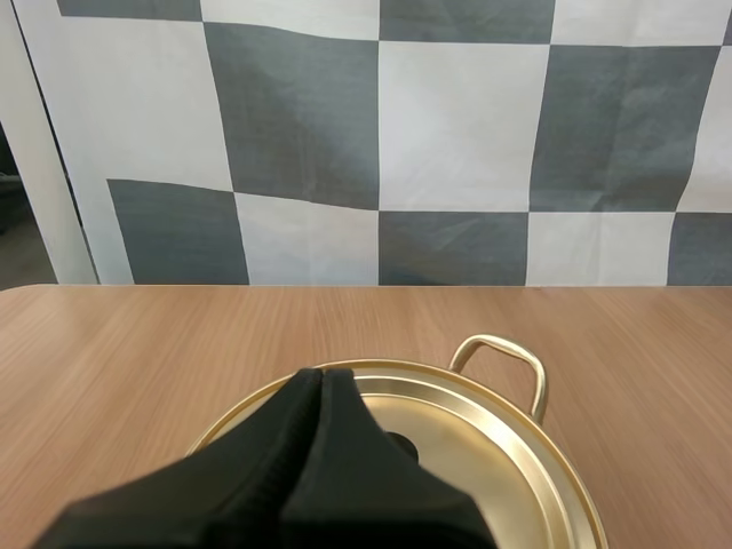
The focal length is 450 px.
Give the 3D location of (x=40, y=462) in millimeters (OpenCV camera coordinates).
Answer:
(-203, 115, 268)

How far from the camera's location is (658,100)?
1.384 ft

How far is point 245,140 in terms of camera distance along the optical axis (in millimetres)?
439

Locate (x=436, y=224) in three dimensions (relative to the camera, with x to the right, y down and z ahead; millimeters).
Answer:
(63, -50, 454)

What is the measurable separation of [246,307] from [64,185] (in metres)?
0.264

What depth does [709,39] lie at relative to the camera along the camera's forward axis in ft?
1.314

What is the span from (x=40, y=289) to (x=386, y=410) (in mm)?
405

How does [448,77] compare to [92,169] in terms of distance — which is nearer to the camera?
[448,77]

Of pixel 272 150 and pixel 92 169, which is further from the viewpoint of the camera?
pixel 92 169

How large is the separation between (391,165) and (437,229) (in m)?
0.080

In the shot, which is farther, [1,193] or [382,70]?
[1,193]

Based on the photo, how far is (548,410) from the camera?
0.314 meters

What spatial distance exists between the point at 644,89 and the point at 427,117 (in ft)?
0.683

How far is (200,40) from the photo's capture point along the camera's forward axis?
1.334ft

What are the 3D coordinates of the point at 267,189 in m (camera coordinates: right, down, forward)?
(-0.110, -0.087, 0.457)

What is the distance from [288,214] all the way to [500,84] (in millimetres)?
243

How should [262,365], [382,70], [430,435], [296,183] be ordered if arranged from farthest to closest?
[296,183] > [382,70] > [262,365] > [430,435]

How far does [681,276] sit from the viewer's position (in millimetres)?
477

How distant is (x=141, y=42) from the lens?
1.356 feet

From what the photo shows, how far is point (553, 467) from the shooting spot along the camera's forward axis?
0.196 m

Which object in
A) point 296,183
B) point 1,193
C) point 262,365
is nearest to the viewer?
point 262,365

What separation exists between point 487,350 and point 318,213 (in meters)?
0.214

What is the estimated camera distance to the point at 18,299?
0.430m
